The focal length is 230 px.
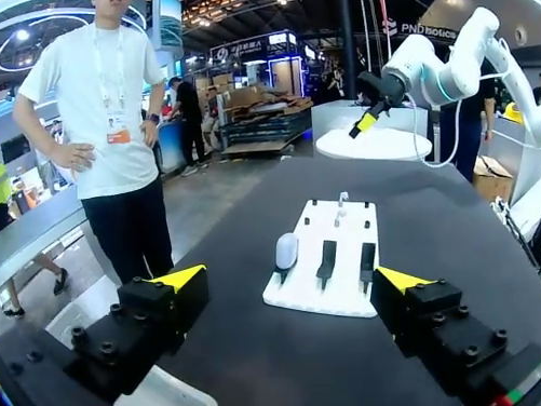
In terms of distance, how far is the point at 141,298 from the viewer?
67 mm

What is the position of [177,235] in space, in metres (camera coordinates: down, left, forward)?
(0.273, 0.751, 1.720)

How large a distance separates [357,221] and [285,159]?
1.702ft

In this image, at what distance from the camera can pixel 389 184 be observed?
56.9 cm

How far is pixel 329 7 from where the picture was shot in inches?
151.55

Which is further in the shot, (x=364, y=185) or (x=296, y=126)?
(x=296, y=126)

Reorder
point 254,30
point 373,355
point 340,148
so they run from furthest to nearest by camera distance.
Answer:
point 254,30, point 340,148, point 373,355

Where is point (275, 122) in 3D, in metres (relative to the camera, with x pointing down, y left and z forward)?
(-1.075, -0.063, 2.916)

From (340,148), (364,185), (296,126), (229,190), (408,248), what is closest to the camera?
(408,248)

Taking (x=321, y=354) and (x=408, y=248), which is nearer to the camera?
(x=321, y=354)

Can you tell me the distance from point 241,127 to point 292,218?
115.27 inches

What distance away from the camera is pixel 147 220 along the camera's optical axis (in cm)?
81.5

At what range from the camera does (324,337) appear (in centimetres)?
22.5

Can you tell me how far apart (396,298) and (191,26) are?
6.687 m

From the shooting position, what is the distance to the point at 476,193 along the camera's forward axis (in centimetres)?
43.8

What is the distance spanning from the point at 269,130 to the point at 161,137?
148.9cm

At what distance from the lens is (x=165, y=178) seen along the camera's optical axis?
9.526 ft

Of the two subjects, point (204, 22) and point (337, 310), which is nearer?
point (337, 310)

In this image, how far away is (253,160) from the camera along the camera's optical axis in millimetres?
3152

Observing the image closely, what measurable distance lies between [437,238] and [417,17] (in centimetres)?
567.0

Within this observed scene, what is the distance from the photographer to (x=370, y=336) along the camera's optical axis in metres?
0.212

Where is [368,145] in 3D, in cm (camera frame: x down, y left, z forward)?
(-28.1, -48.1, 101.8)

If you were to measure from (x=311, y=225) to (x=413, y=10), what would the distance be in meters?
5.813
